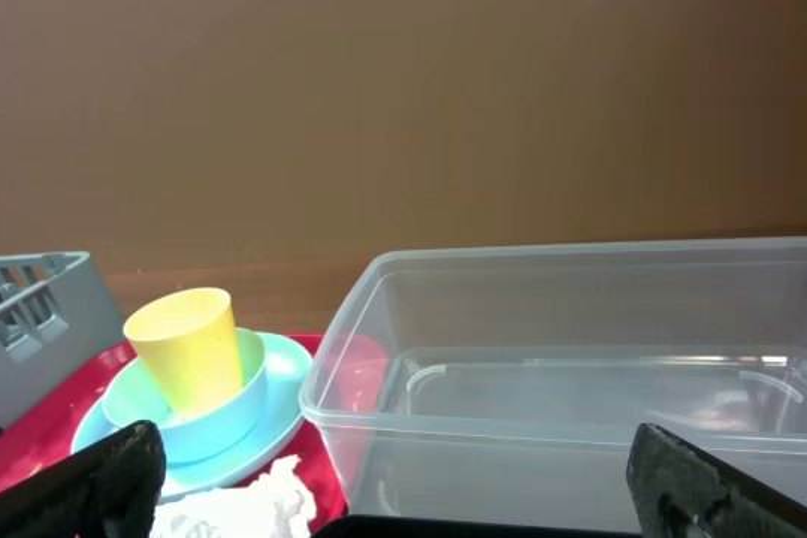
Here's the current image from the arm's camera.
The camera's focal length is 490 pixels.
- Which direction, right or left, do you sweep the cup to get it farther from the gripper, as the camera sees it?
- left
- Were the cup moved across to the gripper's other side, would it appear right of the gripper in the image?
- yes
